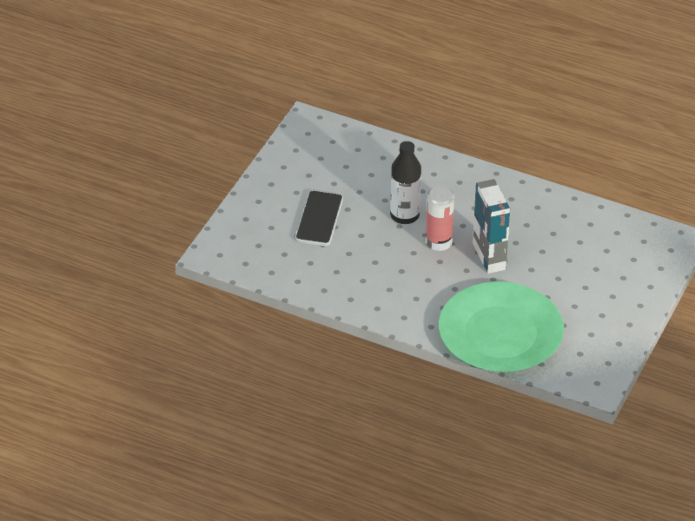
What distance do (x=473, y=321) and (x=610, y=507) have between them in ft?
2.293

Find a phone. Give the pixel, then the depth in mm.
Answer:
(319, 218), 5418 mm

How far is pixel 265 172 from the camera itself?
552.7 cm

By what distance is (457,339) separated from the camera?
5.175m

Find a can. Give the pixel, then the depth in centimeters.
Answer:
[440, 218], 529.7 centimeters

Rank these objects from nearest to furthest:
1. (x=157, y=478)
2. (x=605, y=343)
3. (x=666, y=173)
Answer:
(x=605, y=343) → (x=157, y=478) → (x=666, y=173)

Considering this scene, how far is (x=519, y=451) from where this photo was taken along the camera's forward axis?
5.807 meters

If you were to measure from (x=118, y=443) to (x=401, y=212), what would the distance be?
34.76 inches

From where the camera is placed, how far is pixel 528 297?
5.254 metres

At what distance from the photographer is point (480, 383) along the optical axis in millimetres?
5951

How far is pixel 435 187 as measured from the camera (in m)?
5.300

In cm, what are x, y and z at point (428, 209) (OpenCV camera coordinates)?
(16.0, -10.0, 529.9)

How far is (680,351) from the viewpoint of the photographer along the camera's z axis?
237.23 inches

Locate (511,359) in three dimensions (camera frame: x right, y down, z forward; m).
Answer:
(0.313, 0.188, 5.146)

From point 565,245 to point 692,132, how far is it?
127.1 centimetres

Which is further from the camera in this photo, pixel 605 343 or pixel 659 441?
pixel 659 441

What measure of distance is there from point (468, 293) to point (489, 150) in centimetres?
129.0

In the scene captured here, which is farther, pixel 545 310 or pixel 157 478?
pixel 157 478

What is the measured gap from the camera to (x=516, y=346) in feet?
16.976
